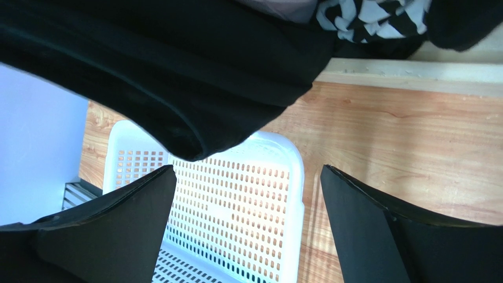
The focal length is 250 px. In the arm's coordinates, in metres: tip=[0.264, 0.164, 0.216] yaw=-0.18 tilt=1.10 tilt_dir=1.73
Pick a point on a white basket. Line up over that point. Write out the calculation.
White basket: at (236, 214)
Going straight down, the gripper lands at: (336, 169)
Offset right in the picture ≈ -0.153 m
Offset up in the picture ≈ -0.069 m
Picture right, in the arm's axes = (cos(yaw), sin(yaw)) = (cos(-0.18), sin(-0.18)) = (0.984, -0.179)
Picture up, in the arm's axes = (-sin(yaw), cos(yaw)) = (0.179, 0.984)
Move = offset right × picture right + offset up × picture up = -0.153 × (0.984, -0.179) + (-0.069) × (0.179, 0.984) = (-0.163, -0.041) m
Target = tip + move = (0.264, 0.164) + (-0.163, -0.041) = (0.101, 0.123) m
Length of the move = √((-0.163)² + (-0.041)²) = 0.168 m
Lined up already (within 0.02 m)? 0.168 ≥ 0.02, so no
